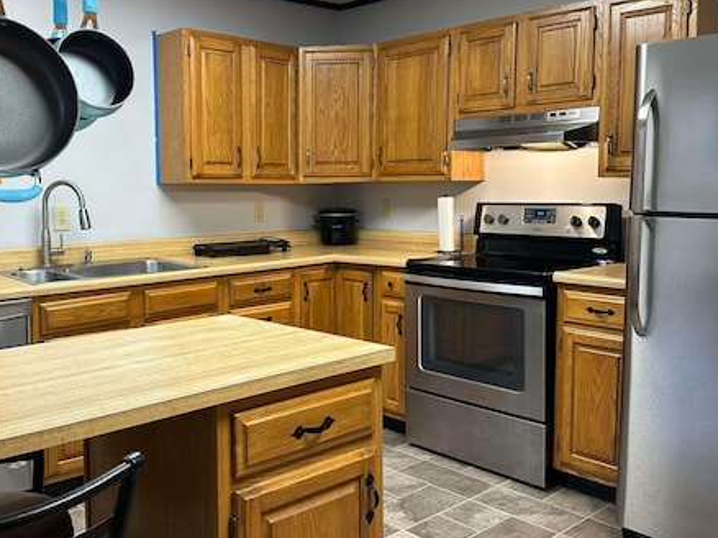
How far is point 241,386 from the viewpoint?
143 cm

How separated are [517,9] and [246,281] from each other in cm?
203

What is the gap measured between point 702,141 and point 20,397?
7.01 feet

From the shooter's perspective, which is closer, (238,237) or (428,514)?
(428,514)

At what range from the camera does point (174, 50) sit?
12.2ft

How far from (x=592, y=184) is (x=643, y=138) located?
1.14 metres

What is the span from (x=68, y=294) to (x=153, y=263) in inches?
35.3

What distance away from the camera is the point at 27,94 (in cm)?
144

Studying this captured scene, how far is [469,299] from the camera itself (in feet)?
11.1

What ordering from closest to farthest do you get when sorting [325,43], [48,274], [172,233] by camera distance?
1. [48,274]
2. [172,233]
3. [325,43]

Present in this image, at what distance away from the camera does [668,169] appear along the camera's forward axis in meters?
2.49

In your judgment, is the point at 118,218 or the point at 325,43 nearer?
the point at 118,218

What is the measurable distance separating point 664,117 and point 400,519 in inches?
68.8

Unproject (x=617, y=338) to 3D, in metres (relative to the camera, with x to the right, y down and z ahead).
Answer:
(1.00, 0.27, 2.95)

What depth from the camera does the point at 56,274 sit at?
334cm

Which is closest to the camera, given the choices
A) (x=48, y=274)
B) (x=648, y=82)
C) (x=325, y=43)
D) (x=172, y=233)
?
(x=648, y=82)

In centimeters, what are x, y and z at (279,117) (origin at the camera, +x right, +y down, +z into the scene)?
(-45, -86, 410)

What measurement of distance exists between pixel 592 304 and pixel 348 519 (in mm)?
1708

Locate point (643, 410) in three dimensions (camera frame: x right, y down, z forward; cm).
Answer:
(98, 49, 264)

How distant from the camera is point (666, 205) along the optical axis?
251 cm

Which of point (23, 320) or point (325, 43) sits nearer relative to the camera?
point (23, 320)

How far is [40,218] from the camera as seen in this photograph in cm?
348

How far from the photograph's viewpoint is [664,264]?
99.8 inches
